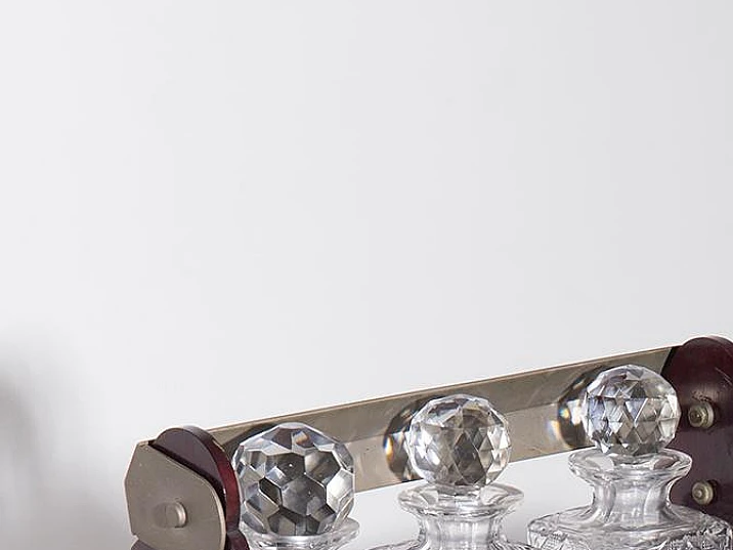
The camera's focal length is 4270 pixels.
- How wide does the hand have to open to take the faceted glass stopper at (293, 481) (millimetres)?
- About 58 millimetres.
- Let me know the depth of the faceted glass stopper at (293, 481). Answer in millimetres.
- About 2169 millimetres from the camera.
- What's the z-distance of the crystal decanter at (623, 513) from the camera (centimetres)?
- Around 229.9 centimetres.
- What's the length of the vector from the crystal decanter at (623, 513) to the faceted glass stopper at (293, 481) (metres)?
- 0.211 metres or so.
